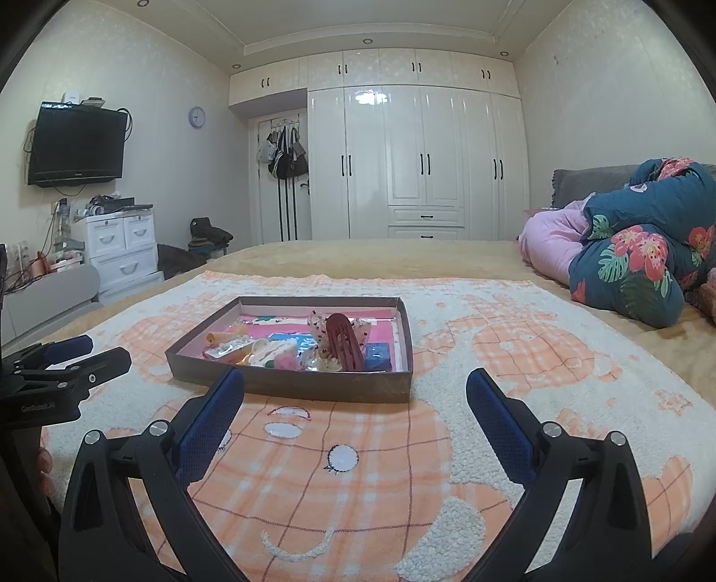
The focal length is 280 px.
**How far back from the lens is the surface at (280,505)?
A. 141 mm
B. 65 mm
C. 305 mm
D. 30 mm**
A

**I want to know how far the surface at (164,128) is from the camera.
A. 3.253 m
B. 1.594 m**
B

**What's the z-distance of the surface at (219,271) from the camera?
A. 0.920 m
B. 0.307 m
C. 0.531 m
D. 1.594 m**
A

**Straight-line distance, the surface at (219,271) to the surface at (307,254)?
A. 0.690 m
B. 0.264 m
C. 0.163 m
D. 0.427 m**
D

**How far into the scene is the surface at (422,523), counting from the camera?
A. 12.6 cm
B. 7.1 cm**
A

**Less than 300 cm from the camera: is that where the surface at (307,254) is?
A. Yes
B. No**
A

